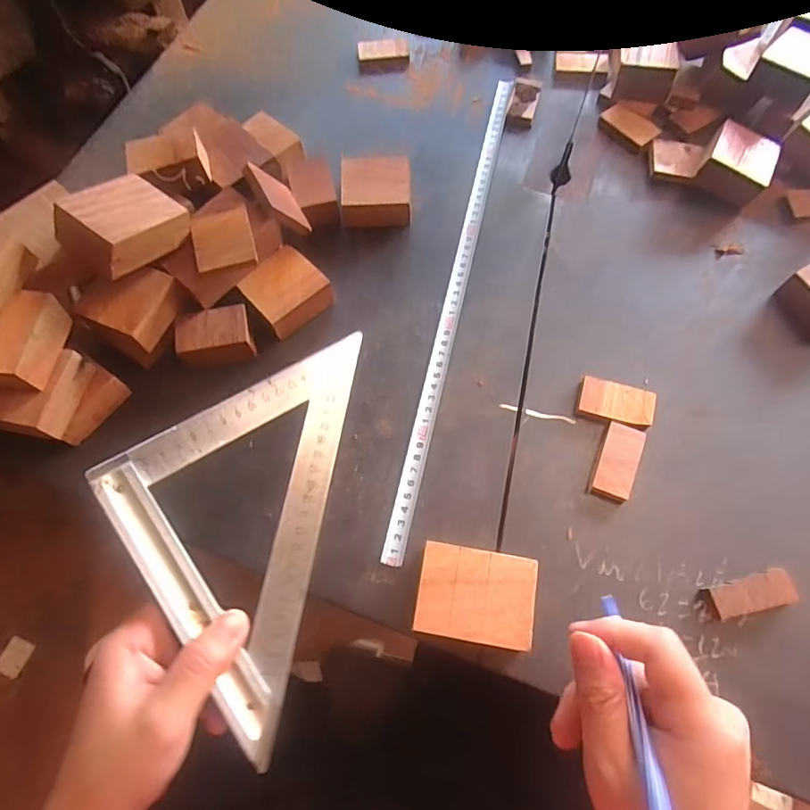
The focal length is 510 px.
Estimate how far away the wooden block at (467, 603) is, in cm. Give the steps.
Edges: (417, 587), (534, 606)
Actual size ≈ 7.7 cm
Size in the image = √((534 - 417)² + (606 - 587)²) = 119 px
Depth = focal length × actual size / size in the image = 510 × 7.7 / 119 = 33.0 cm
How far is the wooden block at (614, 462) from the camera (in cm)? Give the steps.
Edges: (629, 426), (607, 498)
Actual size ≈ 5.5 cm
Size in the image = √((629 - 607)² + (498 - 426)²) = 75 px
Depth = focal length × actual size / size in the image = 510 × 5.5 / 75 = 37.4 cm
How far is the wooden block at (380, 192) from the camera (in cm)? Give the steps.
Edges: (375, 155), (375, 227)
Actual size ≈ 6.5 cm
Size in the image = 227 - 155 = 72 px
Depth = focal length × actual size / size in the image = 510 × 6.5 / 72 = 46.0 cm
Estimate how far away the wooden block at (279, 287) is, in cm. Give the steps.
Edges: (263, 260), (312, 319)
Actual size ≈ 6.3 cm
Size in the image = √((312 - 263)² + (319 - 260)²) = 77 px
Depth = focal length × actual size / size in the image = 510 × 6.3 / 77 = 41.7 cm
